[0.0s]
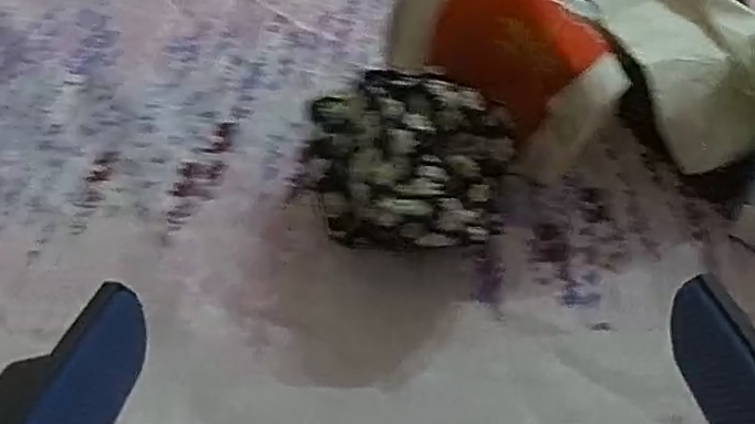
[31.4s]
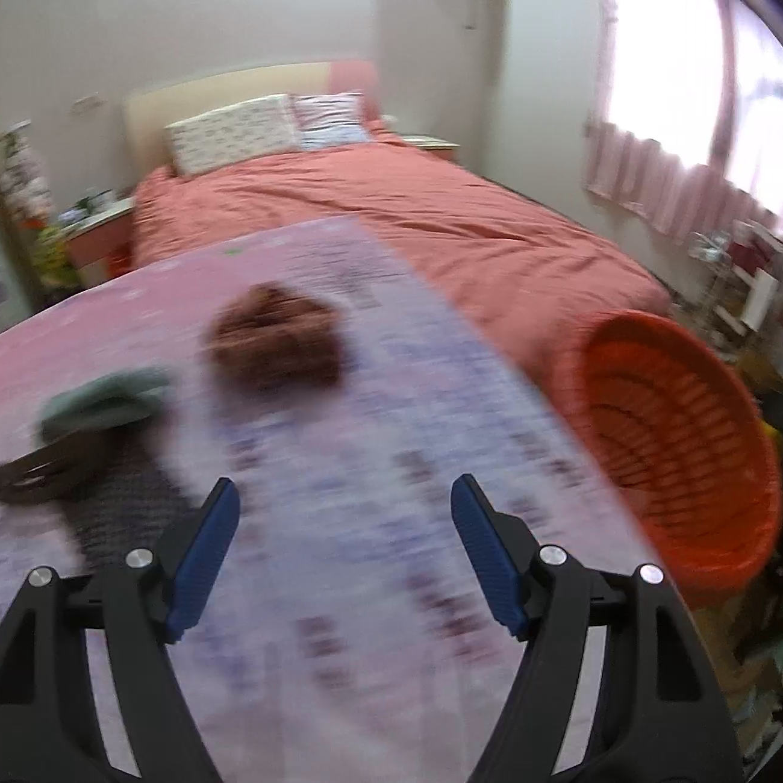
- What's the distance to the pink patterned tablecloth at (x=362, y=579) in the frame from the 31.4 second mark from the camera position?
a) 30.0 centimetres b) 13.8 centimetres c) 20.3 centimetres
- b
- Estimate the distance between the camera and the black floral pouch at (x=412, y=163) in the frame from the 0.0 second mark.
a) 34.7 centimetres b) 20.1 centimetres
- b
